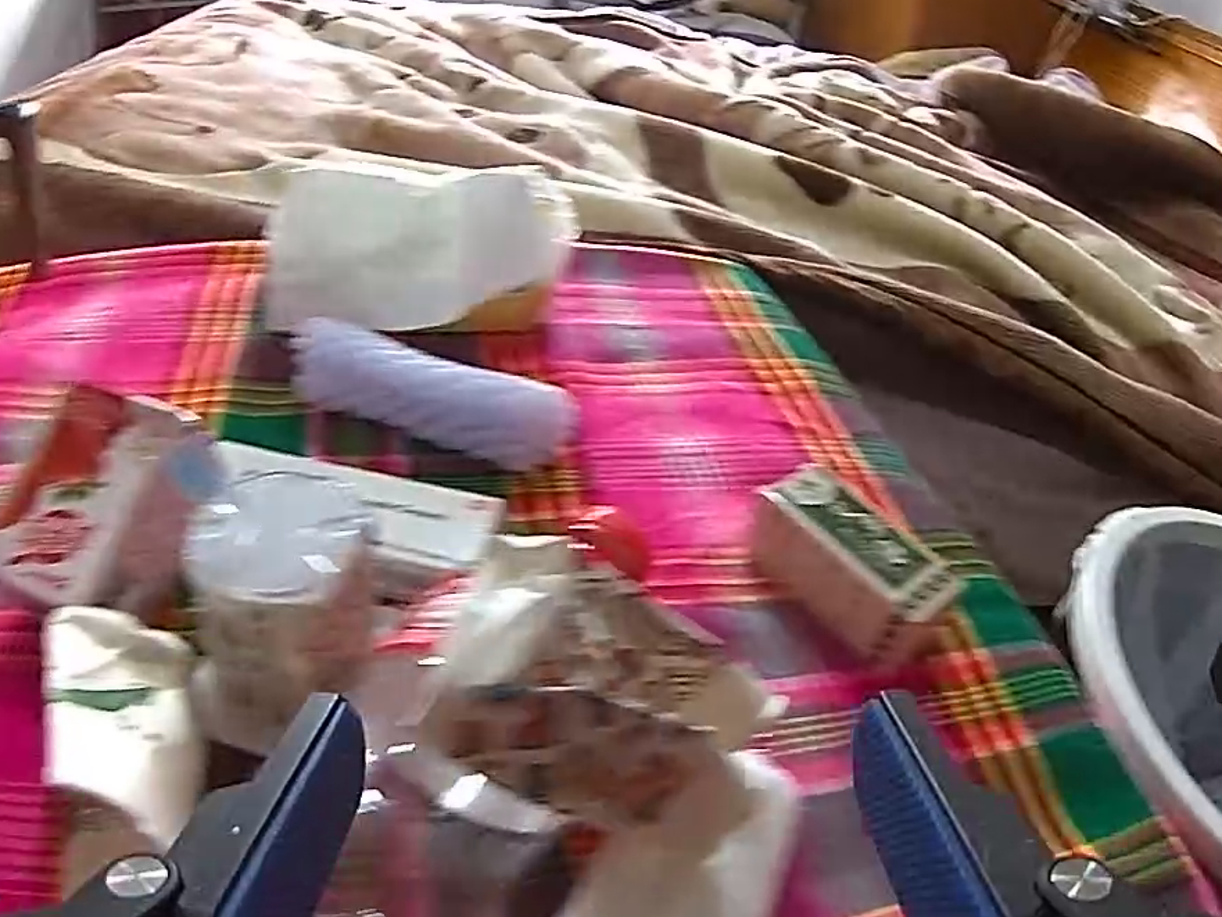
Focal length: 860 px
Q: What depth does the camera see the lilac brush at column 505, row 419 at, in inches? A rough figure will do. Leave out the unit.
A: 12
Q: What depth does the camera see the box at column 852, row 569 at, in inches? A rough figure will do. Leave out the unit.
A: 10
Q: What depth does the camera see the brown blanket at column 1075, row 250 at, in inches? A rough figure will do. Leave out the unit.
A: 29
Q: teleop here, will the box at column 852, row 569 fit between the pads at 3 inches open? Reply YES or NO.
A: YES
